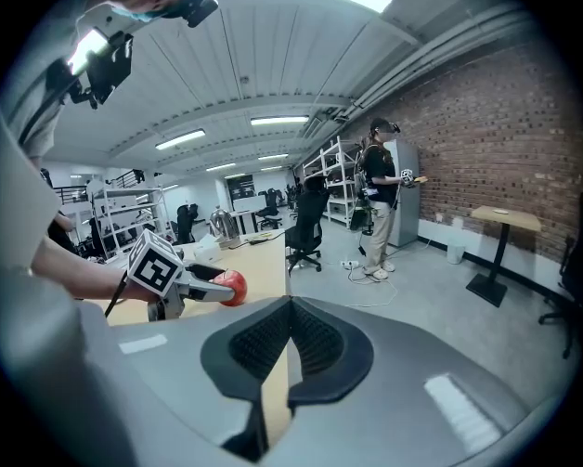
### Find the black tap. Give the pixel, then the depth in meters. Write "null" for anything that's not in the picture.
null

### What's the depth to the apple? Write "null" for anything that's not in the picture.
Maybe 0.28 m.

